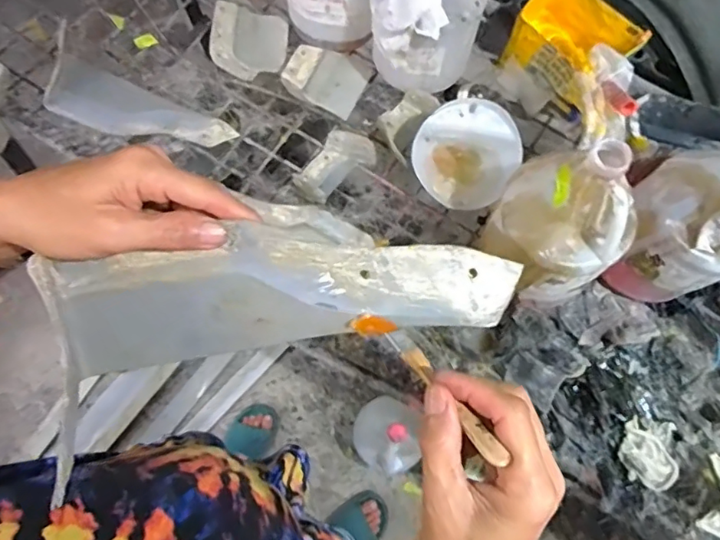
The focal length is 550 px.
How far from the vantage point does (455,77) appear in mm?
882

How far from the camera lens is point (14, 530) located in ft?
1.002

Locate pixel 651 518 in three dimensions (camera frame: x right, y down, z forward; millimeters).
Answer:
(383, 327, 718)

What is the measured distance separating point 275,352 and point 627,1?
1298 millimetres

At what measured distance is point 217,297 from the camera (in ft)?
1.104

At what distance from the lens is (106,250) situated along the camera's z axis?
289 millimetres

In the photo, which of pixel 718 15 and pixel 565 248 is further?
pixel 718 15

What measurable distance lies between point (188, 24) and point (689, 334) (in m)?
0.946

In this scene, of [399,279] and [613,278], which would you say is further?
[613,278]

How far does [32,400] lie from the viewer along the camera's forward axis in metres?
1.485

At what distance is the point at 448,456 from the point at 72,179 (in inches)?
9.49

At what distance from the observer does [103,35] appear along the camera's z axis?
3.055ft

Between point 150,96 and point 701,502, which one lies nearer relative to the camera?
point 701,502

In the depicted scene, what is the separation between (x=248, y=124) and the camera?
36.16 inches

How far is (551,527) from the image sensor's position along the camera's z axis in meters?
1.449

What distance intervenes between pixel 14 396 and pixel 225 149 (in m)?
1.089

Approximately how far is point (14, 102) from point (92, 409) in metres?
0.871

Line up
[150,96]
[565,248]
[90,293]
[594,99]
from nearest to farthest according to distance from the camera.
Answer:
[90,293], [565,248], [594,99], [150,96]

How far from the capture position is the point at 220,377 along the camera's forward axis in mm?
1510

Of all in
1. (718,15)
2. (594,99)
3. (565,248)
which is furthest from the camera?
(718,15)

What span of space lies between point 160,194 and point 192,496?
0.251m

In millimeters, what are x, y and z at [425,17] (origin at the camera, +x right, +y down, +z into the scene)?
(83, -320, 691)

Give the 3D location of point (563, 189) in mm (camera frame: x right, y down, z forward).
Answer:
(215, -84, 575)
